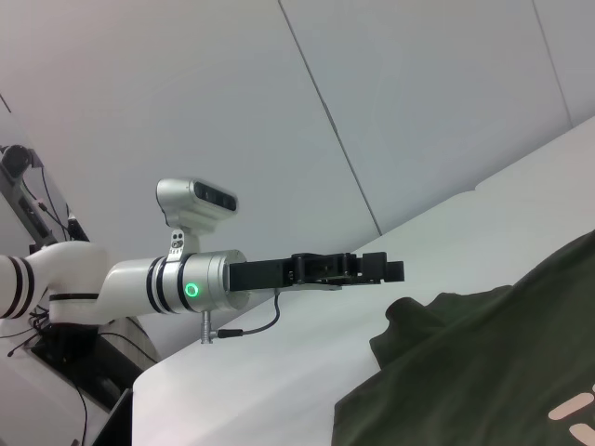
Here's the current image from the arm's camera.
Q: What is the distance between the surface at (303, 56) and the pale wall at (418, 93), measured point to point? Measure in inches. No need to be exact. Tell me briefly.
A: roughly 8 inches
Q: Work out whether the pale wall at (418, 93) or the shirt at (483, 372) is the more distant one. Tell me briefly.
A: The pale wall is further.
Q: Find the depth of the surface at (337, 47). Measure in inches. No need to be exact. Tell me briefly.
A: It's roughly 33 inches from the lens.
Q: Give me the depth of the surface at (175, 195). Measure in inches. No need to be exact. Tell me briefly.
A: I'd say 20 inches.
